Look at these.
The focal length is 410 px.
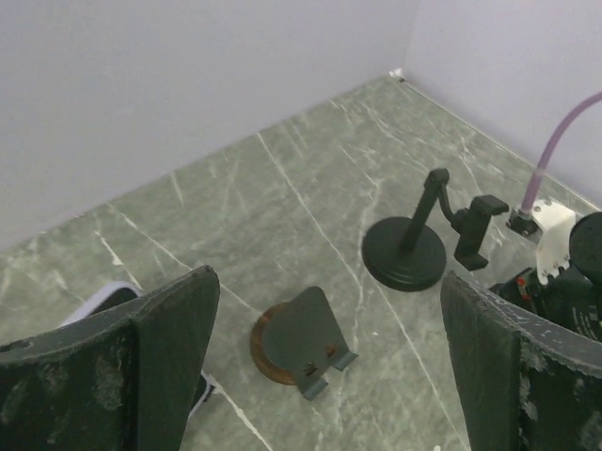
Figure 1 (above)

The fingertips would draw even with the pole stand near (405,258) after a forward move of 22 cm.
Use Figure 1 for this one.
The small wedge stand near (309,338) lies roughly 27 cm from the fingertips.
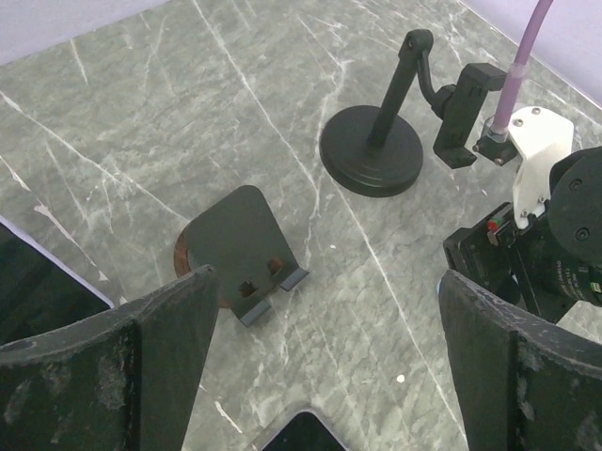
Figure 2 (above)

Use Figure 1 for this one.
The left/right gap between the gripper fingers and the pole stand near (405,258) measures 8 cm to the right.
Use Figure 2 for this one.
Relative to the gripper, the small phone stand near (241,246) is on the left.
